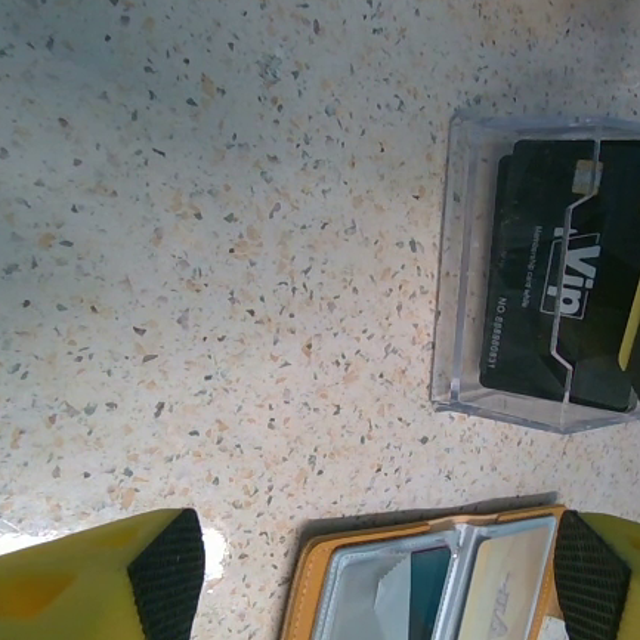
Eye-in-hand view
Would the fingertips go beyond being level with the black credit card at pixel (546,175) if the gripper moved 74 mm the way it points?
[a] No
[b] Yes
Answer: [a] No
moving the beige credit card at pixel (510,562) right: does that increase its distance from the gripper?
[a] No
[b] Yes
Answer: [b] Yes
To bring the black credit card at pixel (546,175) over to the beige credit card at pixel (510,562), does the robot need to move it down or up in the image?
[a] up
[b] down
Answer: [b] down
In this frame, does nudging the black credit card at pixel (546,175) right put more distance between it and the gripper?
[a] No
[b] Yes
Answer: [b] Yes
